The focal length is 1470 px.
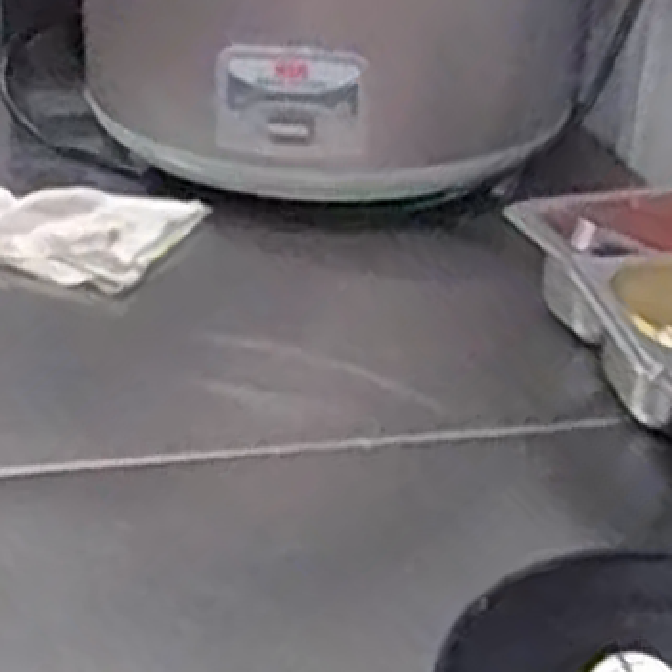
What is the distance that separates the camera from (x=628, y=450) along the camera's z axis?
773 mm

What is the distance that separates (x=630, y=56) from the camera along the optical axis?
3.532ft

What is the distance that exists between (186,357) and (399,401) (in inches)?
5.04

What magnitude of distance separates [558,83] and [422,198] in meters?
0.200

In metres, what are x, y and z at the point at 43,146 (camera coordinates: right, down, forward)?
(-0.224, -0.145, 1.112)

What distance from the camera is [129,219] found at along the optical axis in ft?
3.106

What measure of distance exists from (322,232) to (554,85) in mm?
264

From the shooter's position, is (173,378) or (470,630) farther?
(173,378)

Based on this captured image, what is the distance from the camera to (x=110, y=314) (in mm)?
868

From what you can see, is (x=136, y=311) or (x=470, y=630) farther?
(x=136, y=311)

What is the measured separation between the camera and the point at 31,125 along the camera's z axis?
111.4cm

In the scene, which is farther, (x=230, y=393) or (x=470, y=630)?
(x=230, y=393)

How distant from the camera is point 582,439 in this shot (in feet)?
2.547

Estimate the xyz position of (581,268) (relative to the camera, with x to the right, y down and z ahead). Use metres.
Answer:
(0.129, -0.036, 0.797)

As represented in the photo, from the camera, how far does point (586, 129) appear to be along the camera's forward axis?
112.2 centimetres

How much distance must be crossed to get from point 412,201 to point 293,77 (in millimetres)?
133

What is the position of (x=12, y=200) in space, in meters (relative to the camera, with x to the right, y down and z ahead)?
(-0.216, -0.091, 0.967)

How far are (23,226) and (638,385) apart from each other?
405 mm

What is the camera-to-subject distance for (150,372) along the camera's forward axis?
0.824 metres

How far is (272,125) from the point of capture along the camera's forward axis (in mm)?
936

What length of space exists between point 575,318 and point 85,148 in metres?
0.441
